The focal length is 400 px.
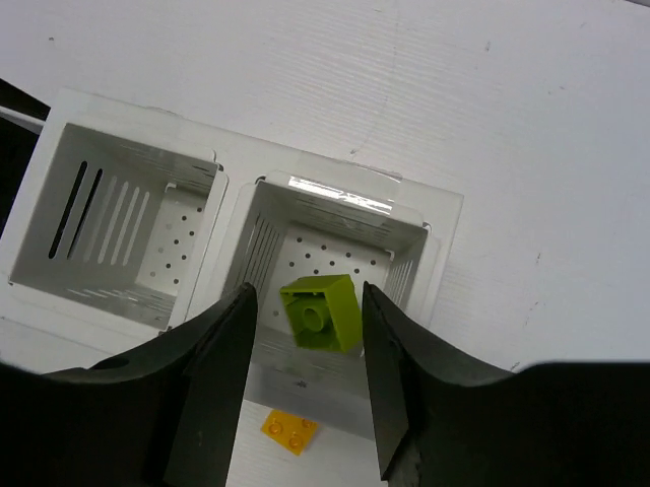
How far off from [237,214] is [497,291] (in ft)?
0.679

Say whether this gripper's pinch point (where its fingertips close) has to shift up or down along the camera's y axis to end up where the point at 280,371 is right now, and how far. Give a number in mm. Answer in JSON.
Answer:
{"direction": "down", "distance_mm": 34}

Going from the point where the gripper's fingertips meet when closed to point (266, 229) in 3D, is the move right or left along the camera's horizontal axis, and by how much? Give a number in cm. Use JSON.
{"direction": "left", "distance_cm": 2.5}

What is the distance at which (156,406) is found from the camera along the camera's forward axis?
0.206 ft

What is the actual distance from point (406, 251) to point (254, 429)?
0.179 m

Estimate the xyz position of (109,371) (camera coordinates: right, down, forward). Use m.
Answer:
(-0.037, 0.021, 0.068)

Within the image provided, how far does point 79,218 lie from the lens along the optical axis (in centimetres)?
19.9

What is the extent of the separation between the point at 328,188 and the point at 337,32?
20.5 cm

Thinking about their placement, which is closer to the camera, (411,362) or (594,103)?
(411,362)

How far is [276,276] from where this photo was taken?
277 millimetres

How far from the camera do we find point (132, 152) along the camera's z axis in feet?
0.645

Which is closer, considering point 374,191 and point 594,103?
point 374,191

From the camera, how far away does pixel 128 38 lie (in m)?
0.325

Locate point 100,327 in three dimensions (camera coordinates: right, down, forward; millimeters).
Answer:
(-97, 34, 170)

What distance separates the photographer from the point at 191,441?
79 millimetres

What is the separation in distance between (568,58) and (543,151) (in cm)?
7.7

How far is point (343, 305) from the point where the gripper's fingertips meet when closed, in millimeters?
53

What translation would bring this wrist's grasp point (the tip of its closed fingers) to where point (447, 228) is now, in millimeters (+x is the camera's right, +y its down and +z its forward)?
(58, -25, 18)

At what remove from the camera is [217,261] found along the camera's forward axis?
17.0 cm

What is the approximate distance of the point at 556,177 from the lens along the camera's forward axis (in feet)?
0.970

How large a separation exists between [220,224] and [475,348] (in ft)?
0.686

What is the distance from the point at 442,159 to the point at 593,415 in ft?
0.950

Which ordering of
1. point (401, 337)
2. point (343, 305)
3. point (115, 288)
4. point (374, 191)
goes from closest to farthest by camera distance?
1. point (401, 337)
2. point (374, 191)
3. point (343, 305)
4. point (115, 288)

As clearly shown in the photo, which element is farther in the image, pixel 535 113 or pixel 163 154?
pixel 535 113

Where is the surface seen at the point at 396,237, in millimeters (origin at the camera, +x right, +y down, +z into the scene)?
(38, -6, 212)

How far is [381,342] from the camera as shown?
0.103m

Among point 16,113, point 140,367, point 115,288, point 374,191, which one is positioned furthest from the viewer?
point 16,113
